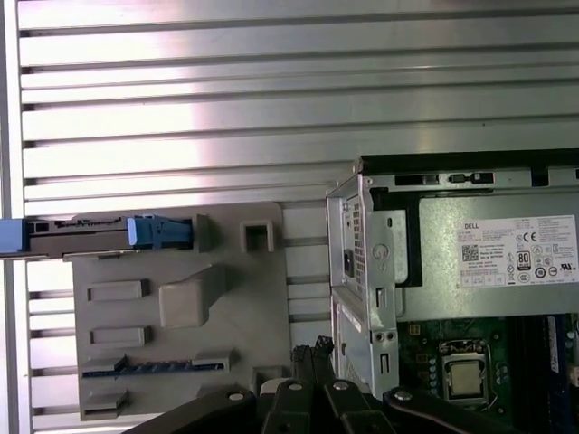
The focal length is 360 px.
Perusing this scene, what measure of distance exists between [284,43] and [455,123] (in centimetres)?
20.2

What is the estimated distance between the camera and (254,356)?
1.197 feet

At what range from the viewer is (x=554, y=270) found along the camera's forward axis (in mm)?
221

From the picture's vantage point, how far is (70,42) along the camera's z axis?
0.375m

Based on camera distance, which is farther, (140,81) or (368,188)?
(140,81)

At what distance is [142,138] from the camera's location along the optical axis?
37.5cm

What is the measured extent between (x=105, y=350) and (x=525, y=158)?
395 mm

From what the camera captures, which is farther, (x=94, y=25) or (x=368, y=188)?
(x=94, y=25)

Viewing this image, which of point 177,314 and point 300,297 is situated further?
point 300,297

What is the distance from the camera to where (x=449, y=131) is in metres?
0.383

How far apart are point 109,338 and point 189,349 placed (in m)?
0.078

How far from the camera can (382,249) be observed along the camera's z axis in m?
0.207

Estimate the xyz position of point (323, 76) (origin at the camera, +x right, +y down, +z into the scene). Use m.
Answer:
(0.036, -0.154, 0.381)

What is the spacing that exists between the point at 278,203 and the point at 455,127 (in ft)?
0.682

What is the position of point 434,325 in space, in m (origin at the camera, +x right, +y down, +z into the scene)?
(0.146, 0.105, 0.358)

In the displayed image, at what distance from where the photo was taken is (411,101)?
1.255 feet

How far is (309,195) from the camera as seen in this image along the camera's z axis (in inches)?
14.84

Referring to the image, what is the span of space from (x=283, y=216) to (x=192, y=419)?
11.39 inches

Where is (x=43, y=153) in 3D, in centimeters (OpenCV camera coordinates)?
(-25.8, -7.1, 37.2)

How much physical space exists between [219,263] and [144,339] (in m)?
0.104

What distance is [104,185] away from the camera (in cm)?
37.2
